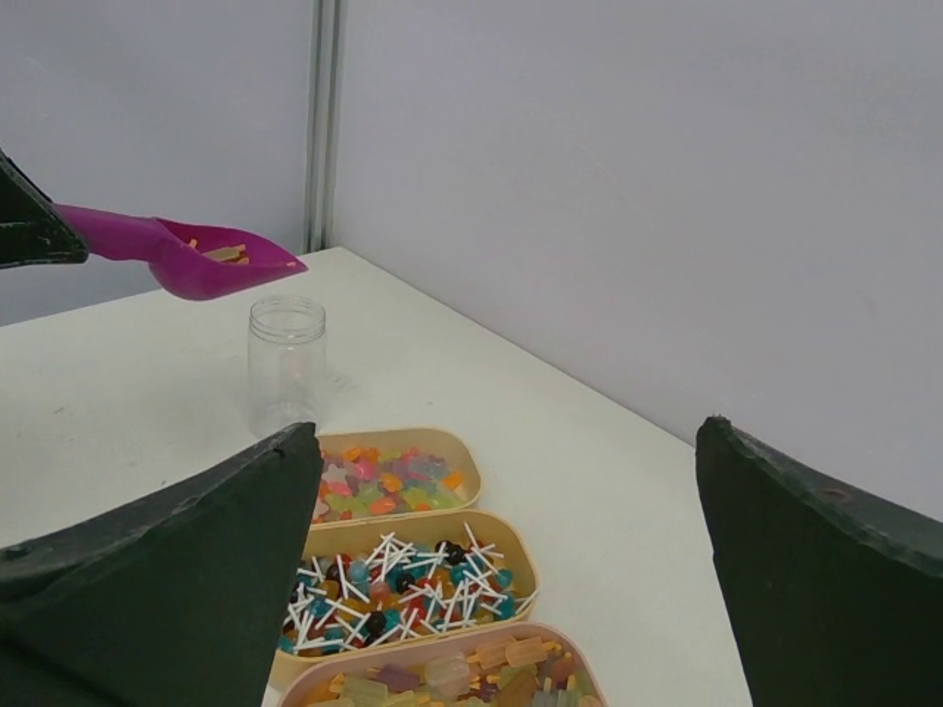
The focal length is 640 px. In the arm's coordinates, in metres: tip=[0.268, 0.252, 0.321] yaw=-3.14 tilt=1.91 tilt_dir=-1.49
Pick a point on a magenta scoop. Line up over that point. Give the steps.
Magenta scoop: at (243, 261)
Spot straight below the gripper: below the picture
Error right in the picture ≈ -0.166 m
Error up in the picture ≈ 0.284 m
Picture right, in the arm's axes = (cos(yaw), sin(yaw)) = (cos(-3.14), sin(-3.14)) = (-1.000, -0.002)
Picture up, in the arm's axes = (-sin(yaw), cos(yaw)) = (0.002, -1.000)
Move = error right * picture right + error up * picture up = -0.166 * (-1.000, -0.002) + 0.284 * (0.002, -1.000) = (0.167, -0.284) m
New position = tip + move = (0.268, 0.252) + (0.167, -0.284) = (0.435, -0.032) m
Distance to move = sqrt(0.167^2 + (-0.284)^2) = 0.329 m
Already lined up (within 0.02 m)? 0.329 >= 0.02, so no
